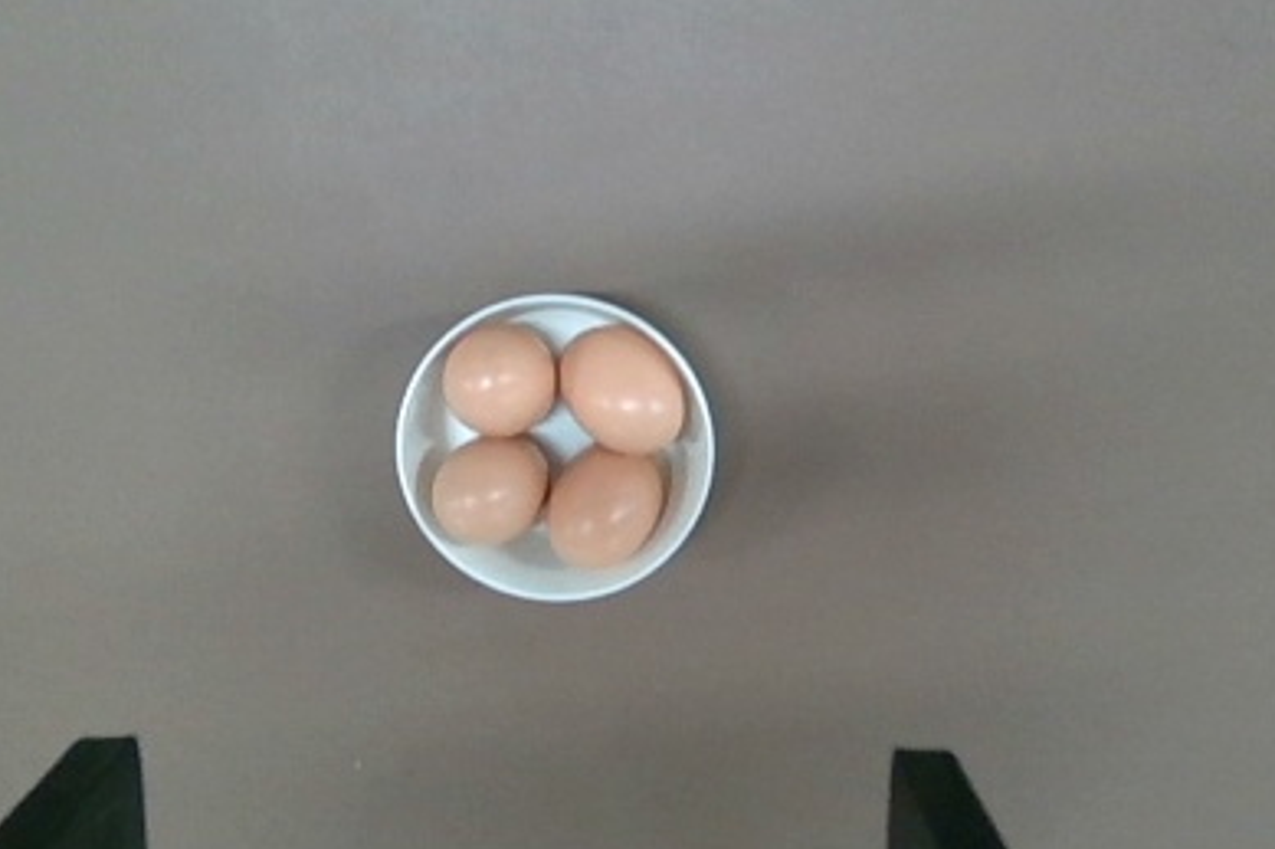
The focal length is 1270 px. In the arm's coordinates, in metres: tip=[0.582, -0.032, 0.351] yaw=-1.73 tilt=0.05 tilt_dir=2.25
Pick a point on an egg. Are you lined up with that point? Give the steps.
Egg: at (621, 388)
Going straight down, the gripper lands at: (602, 339)
Gap right in the picture ≈ 0.007 m
Gap up in the picture ≈ -0.017 m
Picture right, in the arm's axes = (cos(yaw), sin(yaw)) = (cos(-1.73), sin(-1.73)) = (-0.159, -0.987)
Picture up, in the arm's axes = (-sin(yaw), cos(yaw)) = (0.987, -0.159)
Move = gap right × picture right + gap up × picture up = 0.007 × (-0.159, -0.987) + (-0.017) × (0.987, -0.159) = (-0.018, -0.004) m
Target = tip + move = (0.582, -0.032) + (-0.018, -0.004) = (0.564, -0.036) m
Length of the move = √((-0.018)² + (-0.004)²) = 0.018 m
Lined up (within 0.02 m)? 0.018 < 0.02, so yes
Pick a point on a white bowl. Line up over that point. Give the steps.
White bowl: at (519, 568)
Going straight down, the gripper lands at: (602, 339)
Gap right in the picture ≈ -0.033 m
Gap up in the picture ≈ -0.090 m
Picture right, in the arm's axes = (cos(yaw), sin(yaw)) = (cos(-1.73), sin(-1.73)) = (-0.159, -0.987)
Picture up, in the arm's axes = (-sin(yaw), cos(yaw)) = (0.987, -0.159)
Move = gap right × picture right + gap up × picture up = -0.033 × (-0.159, -0.987) + (-0.090) × (0.987, -0.159) = (-0.084, 0.047) m
Target = tip + move = (0.582, -0.032) + (-0.084, 0.047) = (0.498, 0.015) m
Length of the move = √((-0.084)² + 0.047²) = 0.096 m
Lined up before moving (within 0.02 m)? 0.096 ≥ 0.02, so no
